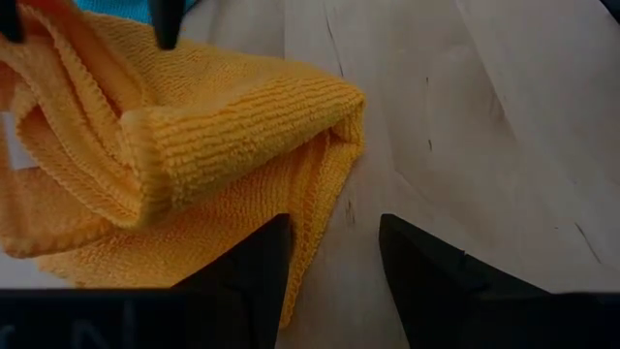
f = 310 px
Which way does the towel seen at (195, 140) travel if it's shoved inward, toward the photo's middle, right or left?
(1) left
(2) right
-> 2
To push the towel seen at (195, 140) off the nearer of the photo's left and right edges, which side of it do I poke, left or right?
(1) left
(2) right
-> 2
